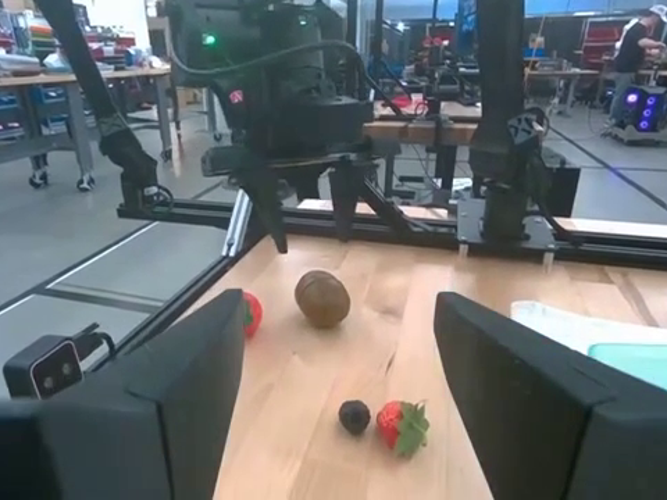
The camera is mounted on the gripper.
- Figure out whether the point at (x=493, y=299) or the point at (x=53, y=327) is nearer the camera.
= point at (x=493, y=299)
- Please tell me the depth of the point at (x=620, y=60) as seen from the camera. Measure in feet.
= 17.1
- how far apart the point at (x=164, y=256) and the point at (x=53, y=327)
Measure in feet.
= 2.7
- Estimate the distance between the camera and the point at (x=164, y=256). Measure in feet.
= 8.6
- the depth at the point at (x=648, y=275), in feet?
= 1.9
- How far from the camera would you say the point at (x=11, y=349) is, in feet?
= 5.6
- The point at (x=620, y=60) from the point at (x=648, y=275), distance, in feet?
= 19.1
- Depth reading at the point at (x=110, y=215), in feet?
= 10.8
